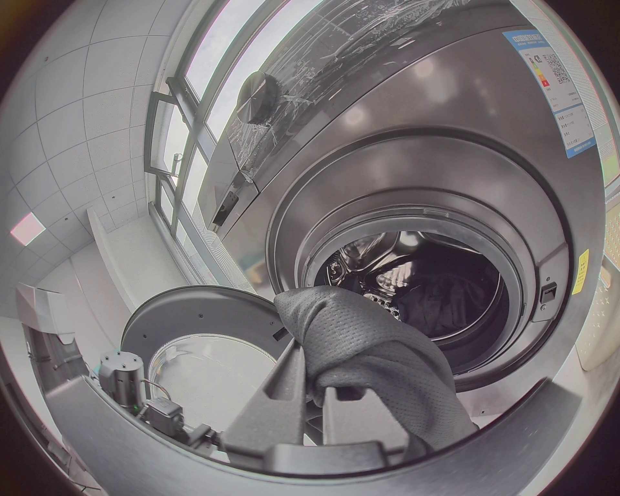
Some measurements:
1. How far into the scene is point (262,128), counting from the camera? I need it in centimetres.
About 15.5 centimetres.
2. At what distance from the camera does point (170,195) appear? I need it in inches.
Depth: 82.4 inches.
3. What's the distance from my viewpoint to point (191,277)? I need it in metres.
Point (191,277) sits about 3.066 metres away.
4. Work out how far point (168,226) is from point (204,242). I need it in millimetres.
Looks like 1600 millimetres.
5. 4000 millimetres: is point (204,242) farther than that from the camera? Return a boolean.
False
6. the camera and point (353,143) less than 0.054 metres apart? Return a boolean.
False
